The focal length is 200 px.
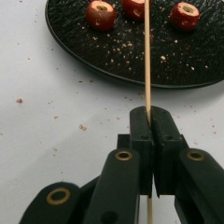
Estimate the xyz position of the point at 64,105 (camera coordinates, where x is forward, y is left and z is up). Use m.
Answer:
(0.163, 0.037, 0.006)

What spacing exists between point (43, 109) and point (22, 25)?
0.361 ft

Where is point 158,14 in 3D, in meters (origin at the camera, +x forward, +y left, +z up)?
(0.234, -0.055, 0.115)

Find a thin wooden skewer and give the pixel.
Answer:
(145, 61)

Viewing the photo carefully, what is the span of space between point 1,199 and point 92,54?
4.77 inches

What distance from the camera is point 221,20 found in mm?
223

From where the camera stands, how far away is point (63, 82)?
176 millimetres

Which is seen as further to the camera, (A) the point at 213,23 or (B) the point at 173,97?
(A) the point at 213,23

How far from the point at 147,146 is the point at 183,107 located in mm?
106

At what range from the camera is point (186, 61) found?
0.610 feet

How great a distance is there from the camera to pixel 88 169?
13.6cm

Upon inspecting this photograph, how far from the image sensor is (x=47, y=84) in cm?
17.4

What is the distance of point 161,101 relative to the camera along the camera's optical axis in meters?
0.172

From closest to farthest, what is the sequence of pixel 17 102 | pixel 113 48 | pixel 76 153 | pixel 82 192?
pixel 82 192, pixel 76 153, pixel 17 102, pixel 113 48

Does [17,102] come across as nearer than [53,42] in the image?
Yes

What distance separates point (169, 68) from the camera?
17.7cm

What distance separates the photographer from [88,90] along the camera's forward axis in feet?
0.570
